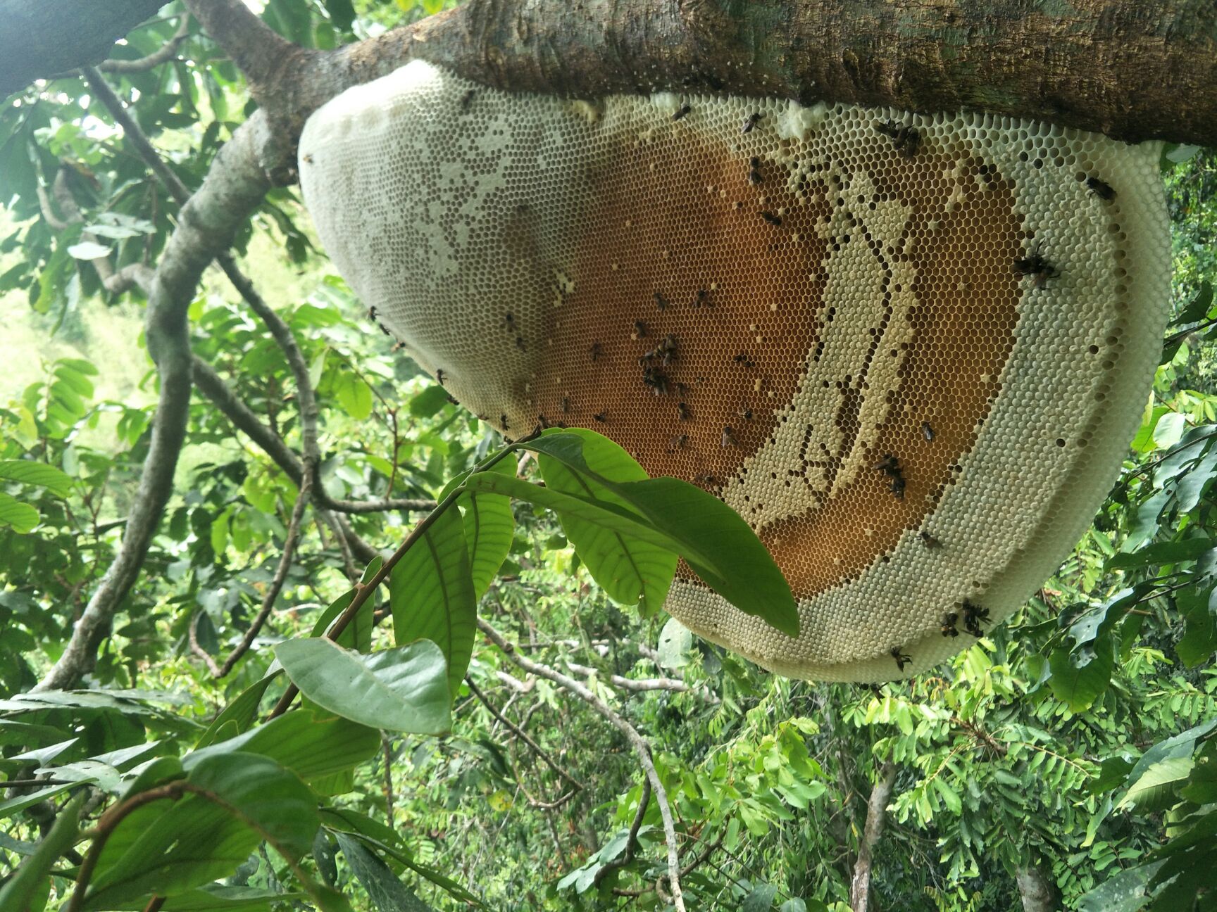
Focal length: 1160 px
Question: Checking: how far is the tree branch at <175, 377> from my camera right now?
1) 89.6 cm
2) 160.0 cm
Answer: 1

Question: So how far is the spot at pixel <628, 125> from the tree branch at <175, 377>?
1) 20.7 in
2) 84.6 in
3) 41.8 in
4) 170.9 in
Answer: 1

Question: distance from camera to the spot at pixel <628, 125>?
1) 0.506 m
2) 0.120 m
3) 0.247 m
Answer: 1

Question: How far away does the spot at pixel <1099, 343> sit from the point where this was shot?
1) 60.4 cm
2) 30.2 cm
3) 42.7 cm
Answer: 3

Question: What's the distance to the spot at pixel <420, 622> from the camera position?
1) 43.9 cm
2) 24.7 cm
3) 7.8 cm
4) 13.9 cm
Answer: 1

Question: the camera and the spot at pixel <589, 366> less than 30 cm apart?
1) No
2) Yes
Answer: 1

